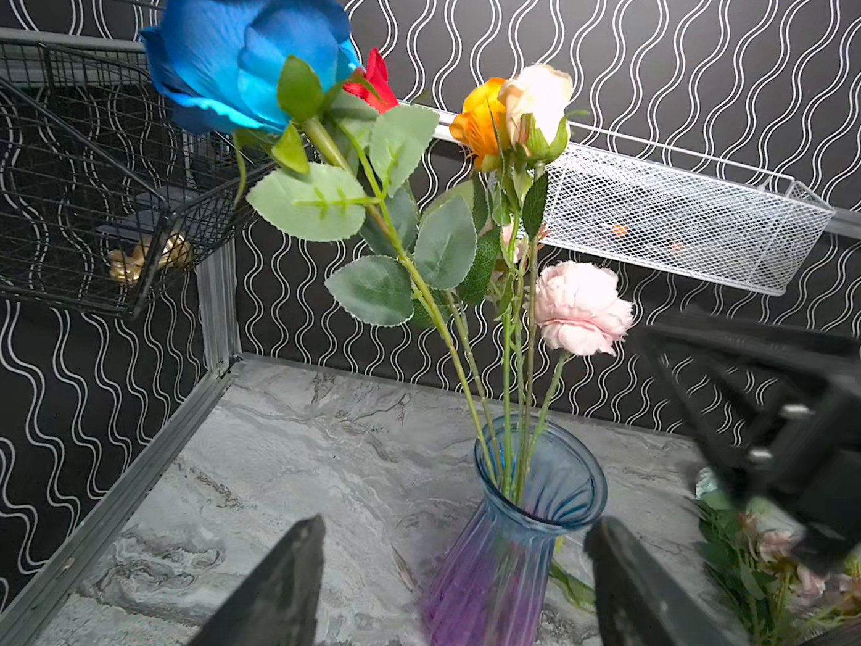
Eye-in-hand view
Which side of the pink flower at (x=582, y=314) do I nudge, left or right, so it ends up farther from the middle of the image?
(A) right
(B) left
B
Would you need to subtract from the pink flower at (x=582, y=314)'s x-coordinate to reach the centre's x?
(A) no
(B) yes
B
